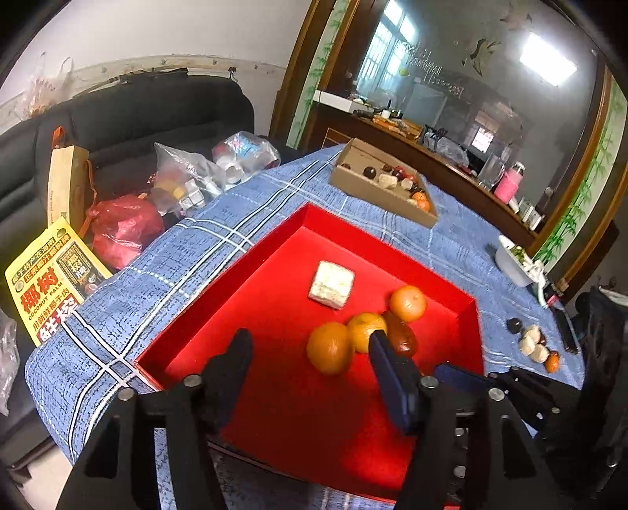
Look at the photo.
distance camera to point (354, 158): 540mm
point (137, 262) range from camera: 170mm
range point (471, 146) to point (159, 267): 1168mm
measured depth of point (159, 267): 167mm
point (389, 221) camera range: 357mm
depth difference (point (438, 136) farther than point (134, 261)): 590mm
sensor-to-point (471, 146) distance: 782mm
